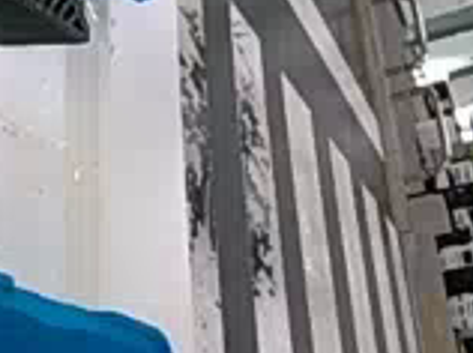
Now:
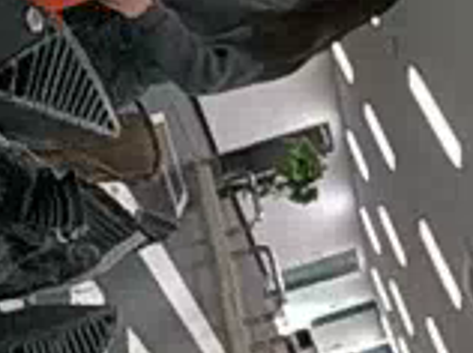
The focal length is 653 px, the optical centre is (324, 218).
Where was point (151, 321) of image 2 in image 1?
[300, 65]
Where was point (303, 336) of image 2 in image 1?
[441, 88]
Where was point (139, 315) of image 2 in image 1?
[289, 58]
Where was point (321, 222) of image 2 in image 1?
out of view
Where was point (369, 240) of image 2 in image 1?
out of view
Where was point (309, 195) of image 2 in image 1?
out of view
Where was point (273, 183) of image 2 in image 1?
out of view
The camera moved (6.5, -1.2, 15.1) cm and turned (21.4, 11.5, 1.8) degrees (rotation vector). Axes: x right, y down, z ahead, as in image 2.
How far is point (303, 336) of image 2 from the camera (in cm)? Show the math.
Same point in image 1: (441, 88)
Lens distortion: small
With the camera's turn undone = (441, 88) rotated by (-21.4, -11.5, -1.8) degrees = (307, 334)
Disparity in x = 307 - 303 = 4 px, too small to triangulate
Depth by eye ≈ 903.2 cm
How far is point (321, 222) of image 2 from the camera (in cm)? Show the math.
Same point in image 1: out of view, so can't triangulate
Depth by eye ≈ 910.0 cm
